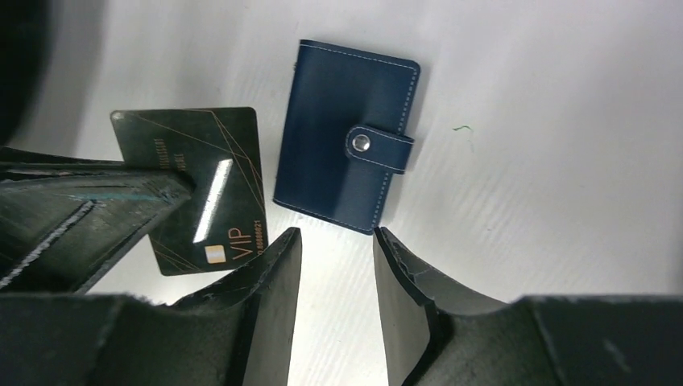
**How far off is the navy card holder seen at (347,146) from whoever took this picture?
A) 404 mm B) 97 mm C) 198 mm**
C

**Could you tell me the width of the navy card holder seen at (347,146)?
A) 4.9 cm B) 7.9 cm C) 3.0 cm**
B

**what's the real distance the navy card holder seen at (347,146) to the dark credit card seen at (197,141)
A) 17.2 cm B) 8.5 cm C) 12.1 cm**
B

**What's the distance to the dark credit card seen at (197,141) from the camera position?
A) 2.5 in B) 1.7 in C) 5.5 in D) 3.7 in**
C

